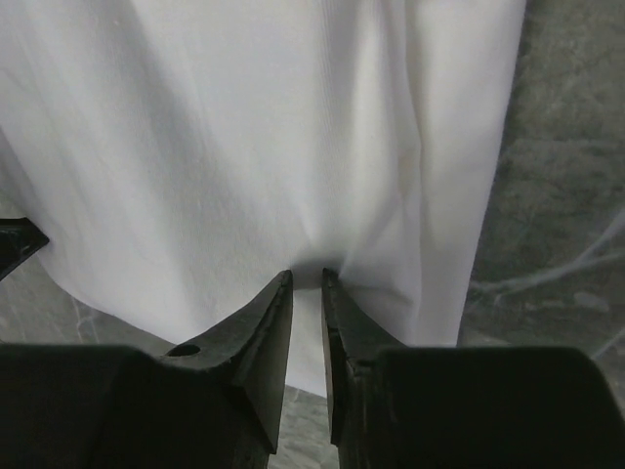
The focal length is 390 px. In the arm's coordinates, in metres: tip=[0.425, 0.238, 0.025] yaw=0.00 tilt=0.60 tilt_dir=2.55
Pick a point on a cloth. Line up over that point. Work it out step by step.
Cloth: pixel (198, 149)
Going straight down, the gripper lands at: (313, 273)
Offset right in the image ≈ -0.056 m
Offset up in the image ≈ 0.041 m
Image right, in the arm's axes = (cos(yaw), sin(yaw)) = (cos(0.00), sin(0.00)) = (1.000, 0.000)
Image up, in the arm's axes = (-sin(yaw), cos(yaw)) = (0.000, 1.000)
Move = offset right × image right + offset up × image up = -0.056 × (1.000, 0.000) + 0.041 × (0.000, 1.000) = (-0.056, 0.041) m
Target = tip + move = (0.425, 0.238) + (-0.056, 0.041) = (0.369, 0.279) m
Length of the move = √((-0.056)² + 0.041²) = 0.069 m
Lined up before moving (within 0.02 m)? 0.069 ≥ 0.02, so no
